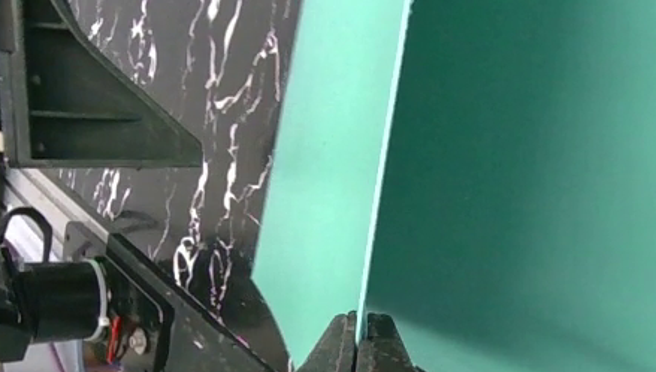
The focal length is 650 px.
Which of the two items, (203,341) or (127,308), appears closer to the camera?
(203,341)

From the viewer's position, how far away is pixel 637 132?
0.682 feet

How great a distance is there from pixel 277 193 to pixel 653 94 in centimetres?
21.4

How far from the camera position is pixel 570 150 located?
0.23 m

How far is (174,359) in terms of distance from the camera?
0.46m

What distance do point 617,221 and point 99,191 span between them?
45.8 cm

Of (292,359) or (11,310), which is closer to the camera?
(292,359)

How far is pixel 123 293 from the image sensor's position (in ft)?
1.68

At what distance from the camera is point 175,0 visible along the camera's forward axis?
47.3 centimetres

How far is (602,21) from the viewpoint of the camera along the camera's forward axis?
8.64 inches

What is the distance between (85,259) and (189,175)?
149 millimetres

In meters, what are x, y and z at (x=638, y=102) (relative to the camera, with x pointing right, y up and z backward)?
(0.103, 0.028, -0.208)

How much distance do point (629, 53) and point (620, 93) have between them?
1.3 centimetres

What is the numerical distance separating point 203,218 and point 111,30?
0.704 feet

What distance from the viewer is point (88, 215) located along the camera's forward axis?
1.913 ft

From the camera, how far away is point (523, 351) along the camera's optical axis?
0.23 m

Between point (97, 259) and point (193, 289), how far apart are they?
135 millimetres

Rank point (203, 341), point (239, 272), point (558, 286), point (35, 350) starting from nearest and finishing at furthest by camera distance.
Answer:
1. point (558, 286)
2. point (239, 272)
3. point (203, 341)
4. point (35, 350)

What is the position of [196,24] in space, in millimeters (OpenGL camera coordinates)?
(-84, 104, -447)

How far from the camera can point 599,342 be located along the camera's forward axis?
0.21 m

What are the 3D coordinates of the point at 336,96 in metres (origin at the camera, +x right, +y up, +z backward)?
(0.005, 0.044, -0.333)

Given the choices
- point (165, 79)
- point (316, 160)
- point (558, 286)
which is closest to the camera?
point (558, 286)
